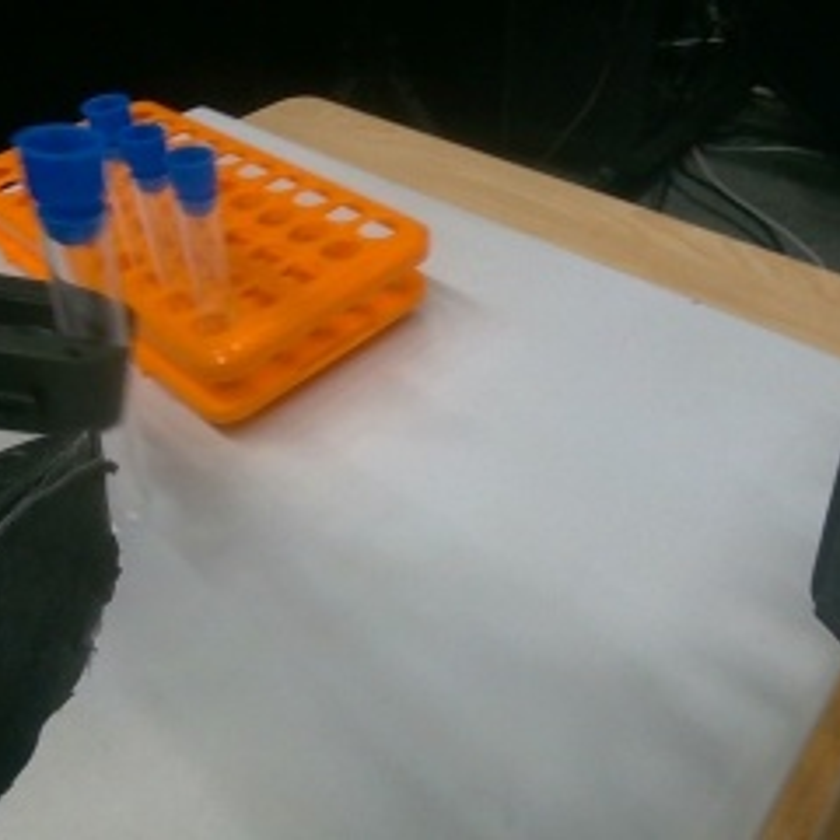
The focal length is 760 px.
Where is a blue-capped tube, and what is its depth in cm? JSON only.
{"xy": [190, 159], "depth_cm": 25.2}
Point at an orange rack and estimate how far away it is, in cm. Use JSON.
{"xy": [327, 253], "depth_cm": 33.1}
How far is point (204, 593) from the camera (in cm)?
26.2
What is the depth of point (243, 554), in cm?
27.3
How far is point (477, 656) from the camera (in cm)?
23.9
